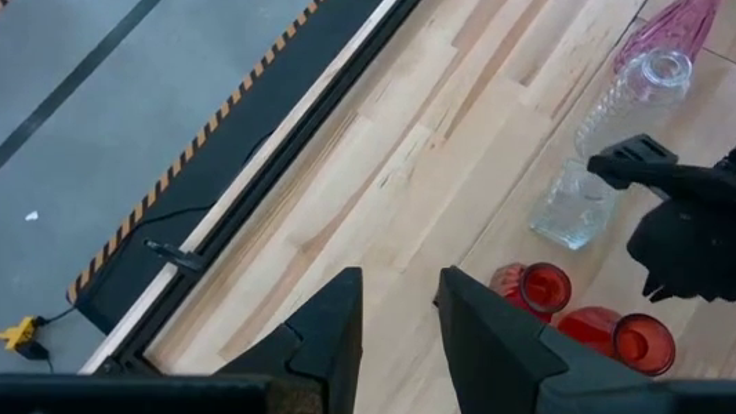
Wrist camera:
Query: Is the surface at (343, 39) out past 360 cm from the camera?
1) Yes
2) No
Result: 2
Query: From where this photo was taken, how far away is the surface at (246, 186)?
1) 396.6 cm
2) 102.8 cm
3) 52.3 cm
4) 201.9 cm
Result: 3
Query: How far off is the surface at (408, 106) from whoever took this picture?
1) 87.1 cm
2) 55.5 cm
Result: 2
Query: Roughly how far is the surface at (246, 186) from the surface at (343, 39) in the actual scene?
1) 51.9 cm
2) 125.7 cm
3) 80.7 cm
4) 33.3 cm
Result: 2
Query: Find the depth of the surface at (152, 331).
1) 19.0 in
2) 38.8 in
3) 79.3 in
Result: 1
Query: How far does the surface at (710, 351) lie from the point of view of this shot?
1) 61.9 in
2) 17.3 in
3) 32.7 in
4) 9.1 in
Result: 2
